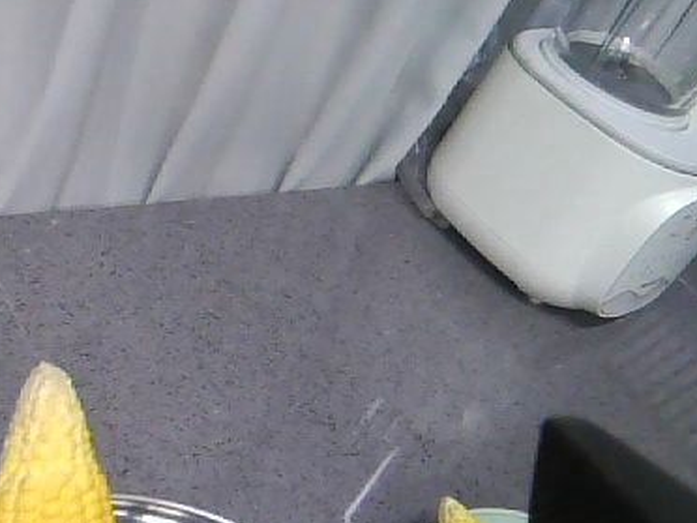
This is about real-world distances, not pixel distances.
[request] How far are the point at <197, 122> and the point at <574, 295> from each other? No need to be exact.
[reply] Approx. 34 centimeters
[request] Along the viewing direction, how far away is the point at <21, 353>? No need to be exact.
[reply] Approx. 54 centimeters
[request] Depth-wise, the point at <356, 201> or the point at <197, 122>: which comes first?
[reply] The point at <197, 122>
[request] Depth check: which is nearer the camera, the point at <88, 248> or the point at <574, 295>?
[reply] The point at <88, 248>
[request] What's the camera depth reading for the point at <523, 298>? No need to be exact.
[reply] Approx. 80 centimeters
